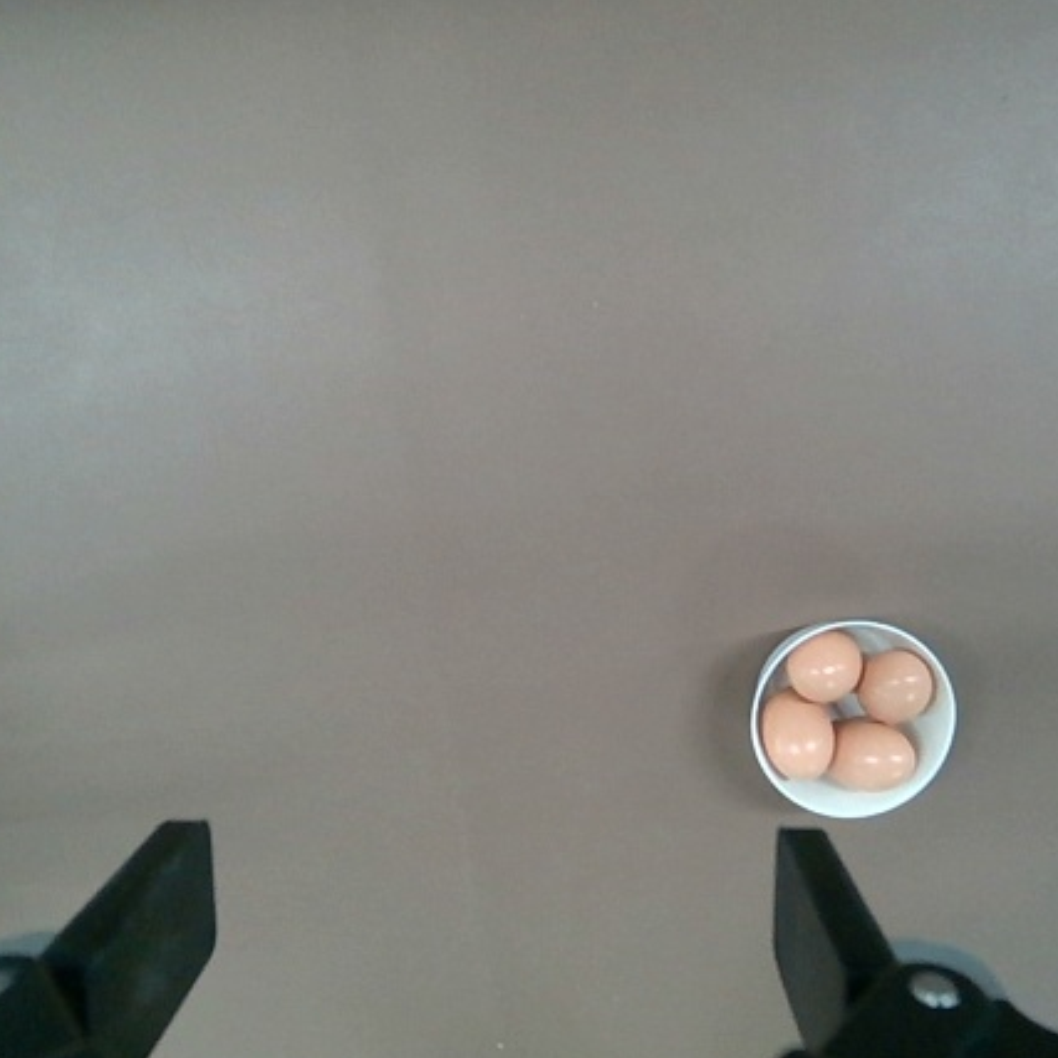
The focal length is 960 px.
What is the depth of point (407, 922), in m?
0.615
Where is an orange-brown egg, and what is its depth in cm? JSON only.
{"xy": [875, 756], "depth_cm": 55.4}
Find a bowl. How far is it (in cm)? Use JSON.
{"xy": [932, 732], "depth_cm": 56.2}
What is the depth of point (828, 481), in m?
0.580
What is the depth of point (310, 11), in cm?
54.9
